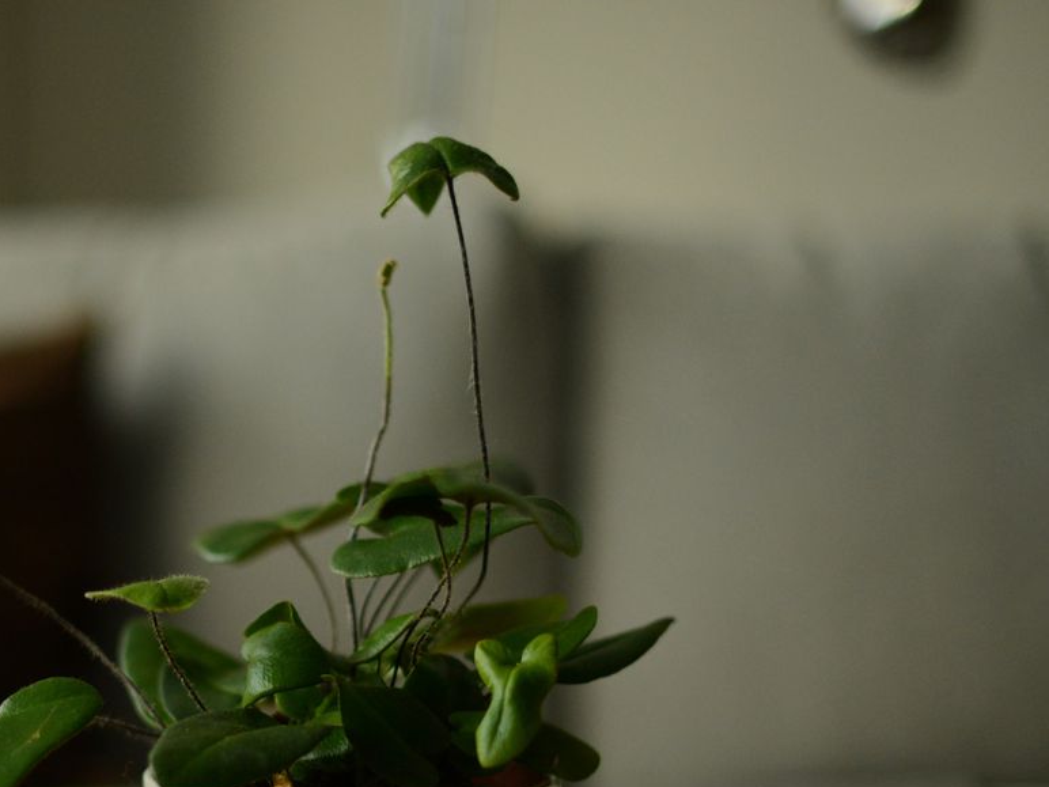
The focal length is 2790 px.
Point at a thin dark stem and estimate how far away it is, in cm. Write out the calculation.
Location: (476, 367)
Edges: (447, 171), (476, 591)
Span in pixels = √((476 - 447)² + (591 - 171)²) = 421 px
Real span ≈ 12.3 cm
Distance = focal length · real span / span in pixels = 2790 · 12.3 / 421 = 81.5 cm
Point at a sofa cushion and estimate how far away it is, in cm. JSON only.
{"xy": [166, 352], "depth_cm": 186.2}
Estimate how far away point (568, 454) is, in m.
1.889
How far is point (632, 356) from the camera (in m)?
1.879
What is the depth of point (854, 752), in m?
1.833
